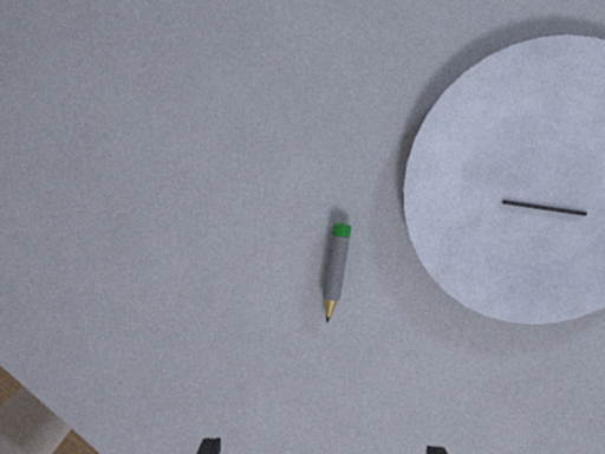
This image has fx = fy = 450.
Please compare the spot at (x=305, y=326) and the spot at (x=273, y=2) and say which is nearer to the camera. The spot at (x=273, y=2) is the nearer one.
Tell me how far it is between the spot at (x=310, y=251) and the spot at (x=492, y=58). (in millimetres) About 232 millimetres apart.
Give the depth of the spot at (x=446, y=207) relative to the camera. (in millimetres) About 418 millimetres.
